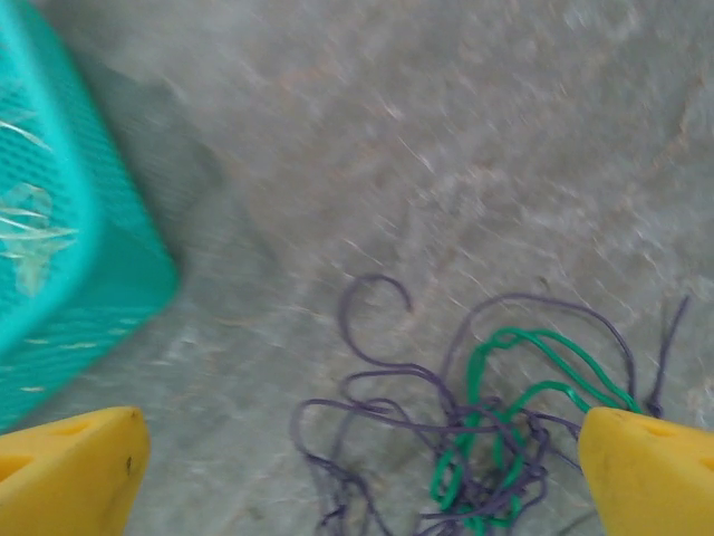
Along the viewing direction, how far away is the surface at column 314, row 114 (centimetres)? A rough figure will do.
Roughly 28 cm from the viewpoint.
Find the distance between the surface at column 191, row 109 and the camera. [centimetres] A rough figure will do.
Roughly 31 cm from the viewpoint.
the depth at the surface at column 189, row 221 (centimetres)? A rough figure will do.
Maybe 28 cm.
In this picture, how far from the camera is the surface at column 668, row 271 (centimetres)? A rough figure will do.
Close to 20 cm.
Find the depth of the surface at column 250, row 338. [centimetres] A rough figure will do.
About 25 cm.
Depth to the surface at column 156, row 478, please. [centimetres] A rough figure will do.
Looks like 24 cm.
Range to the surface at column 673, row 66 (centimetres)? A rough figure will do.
Around 23 cm.
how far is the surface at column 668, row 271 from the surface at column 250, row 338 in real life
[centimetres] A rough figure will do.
Just about 21 cm.
